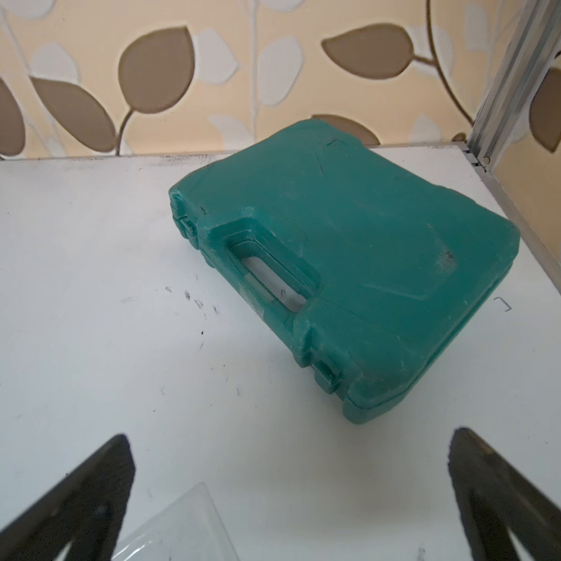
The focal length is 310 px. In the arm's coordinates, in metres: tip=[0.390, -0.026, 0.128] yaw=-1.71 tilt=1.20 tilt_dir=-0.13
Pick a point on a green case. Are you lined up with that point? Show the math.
Green case: pixel (394, 254)
Going straight down, the gripper lands at: (289, 514)
Gap right in the picture ~ 0.076 m
Gap up in the picture ~ 0.138 m
Picture right, in the arm's axes = (cos(yaw), sin(yaw)) = (cos(-1.71), sin(-1.71)) = (-0.139, -0.990)
Picture up, in the arm's axes = (-sin(yaw), cos(yaw)) = (0.990, -0.139)
Move = gap right * picture right + gap up * picture up = 0.076 * (-0.139, -0.990) + 0.138 * (0.990, -0.139) = (0.126, -0.094) m
New position = tip + move = (0.390, -0.026) + (0.126, -0.094) = (0.516, -0.120) m
Length of the move = sqrt(0.126**2 + (-0.094)**2) = 0.157 m
Lined up (within 0.02 m)? 0.157 >= 0.02, so no
